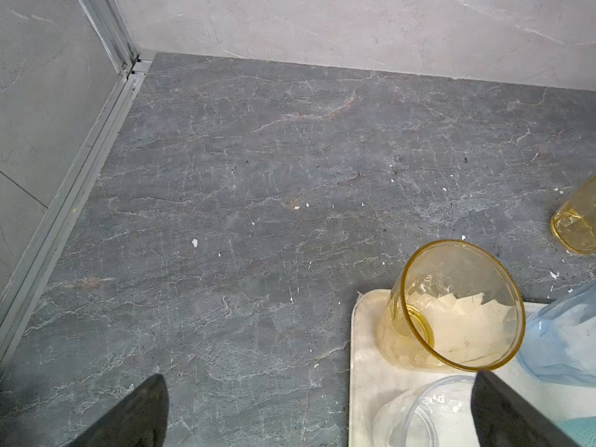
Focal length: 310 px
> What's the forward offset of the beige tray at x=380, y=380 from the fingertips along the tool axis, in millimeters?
Around 144 millimetres
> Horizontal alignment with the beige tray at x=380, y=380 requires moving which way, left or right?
Right
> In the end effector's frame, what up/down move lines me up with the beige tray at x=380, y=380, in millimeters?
Down 183 millimetres
